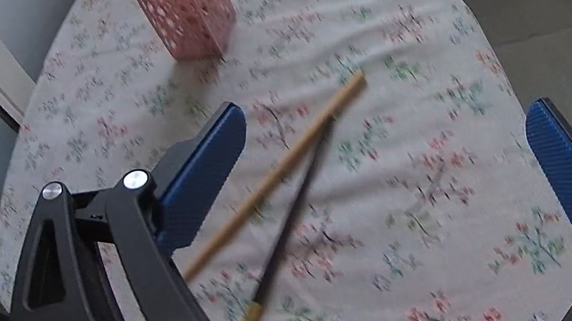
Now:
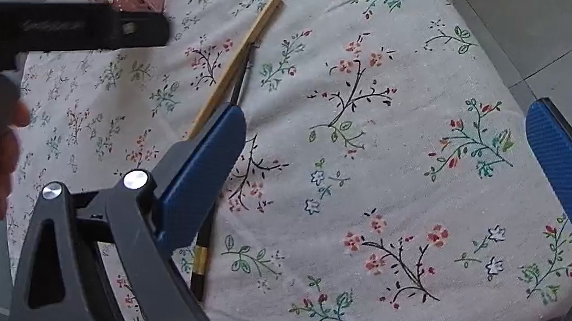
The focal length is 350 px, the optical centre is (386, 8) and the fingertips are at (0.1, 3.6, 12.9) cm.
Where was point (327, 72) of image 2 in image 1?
[409, 163]
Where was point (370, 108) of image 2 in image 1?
[448, 204]
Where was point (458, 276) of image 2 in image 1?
out of view
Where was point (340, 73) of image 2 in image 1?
[422, 166]
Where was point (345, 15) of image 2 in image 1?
[431, 110]
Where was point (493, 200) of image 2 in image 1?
[541, 292]
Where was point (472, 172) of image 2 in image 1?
[528, 268]
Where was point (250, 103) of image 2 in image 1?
[326, 177]
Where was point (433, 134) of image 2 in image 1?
[501, 233]
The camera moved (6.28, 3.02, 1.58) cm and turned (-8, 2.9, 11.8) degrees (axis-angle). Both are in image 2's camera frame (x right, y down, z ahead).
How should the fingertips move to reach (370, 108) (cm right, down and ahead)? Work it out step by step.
Same point in image 1: (448, 204)
Lens distortion: too large to triangulate
Depth ≈ 20.6 cm
Right of the camera ≈ -1.0 cm
Down from the camera ≈ 6.1 cm
Offset = (right, down, depth) - fingertips = (-1.0, 6.1, 20.6) - (0.1, 3.6, 12.9) = (-1.1, 2.5, 7.7) cm
Would the fingertips close on that exact spot? no
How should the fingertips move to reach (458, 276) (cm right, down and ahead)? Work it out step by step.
Same point in image 1: out of view, so can't triangulate
Depth ≈ 13.2 cm
Right of the camera ≈ 3.6 cm
Down from the camera ≈ 13.2 cm
Offset = (right, down, depth) - fingertips = (3.6, 13.2, 13.2) - (0.1, 3.6, 12.9) = (3.5, 9.6, 0.3) cm
Would the fingertips close on that exact spot? no
